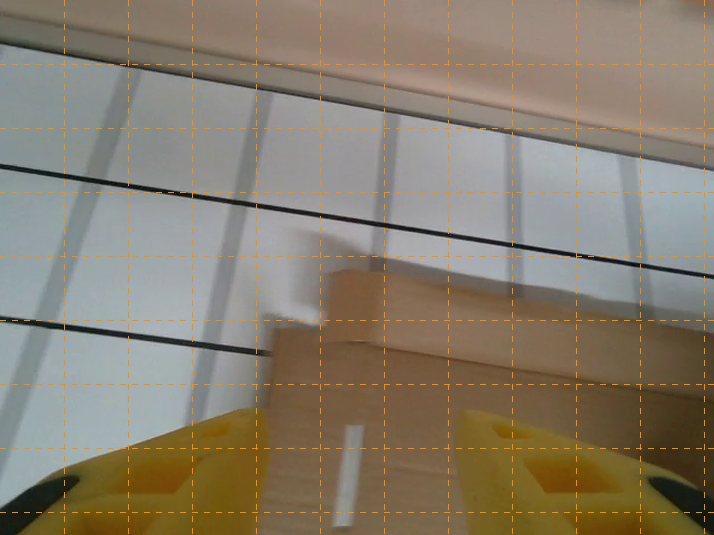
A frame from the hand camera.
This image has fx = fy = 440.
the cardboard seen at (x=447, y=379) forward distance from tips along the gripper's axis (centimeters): 15.5
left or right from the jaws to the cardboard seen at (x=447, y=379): right
